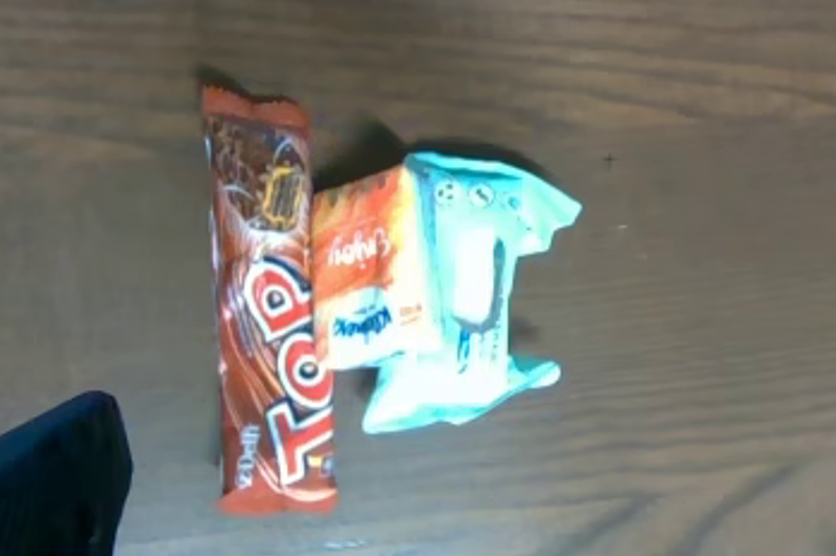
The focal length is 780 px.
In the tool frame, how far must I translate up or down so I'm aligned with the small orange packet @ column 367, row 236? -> It's 91 millimetres down in the gripper's frame.
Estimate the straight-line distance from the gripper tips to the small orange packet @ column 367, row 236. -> Looks like 223 millimetres.
